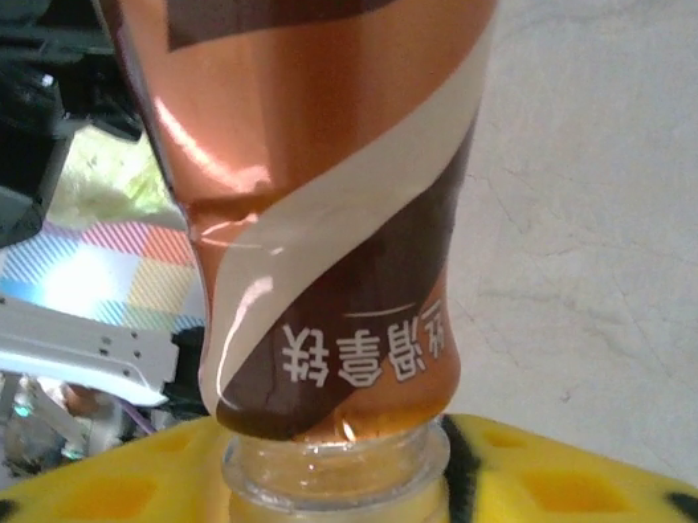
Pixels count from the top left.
Q: Let me know how far beyond the spot at (458, 114) the spot at (186, 360) sits along the viewing direction. In cm, please. Digits only.
A: 44.4
Q: delta depth the spot at (156, 295) vs the spot at (462, 387) in cm? Digits only.
A: 45.7
Q: whats closer to the camera the spot at (364, 219) or the spot at (608, 197)
A: spot at (364, 219)
Q: Estimate how far from the lens the spot at (477, 74) is. In cm, please. Digits only.
A: 6.0
Q: In the actual world, the spot at (186, 360) is how far from the spot at (364, 219) in cm? Digits only.
A: 48.2
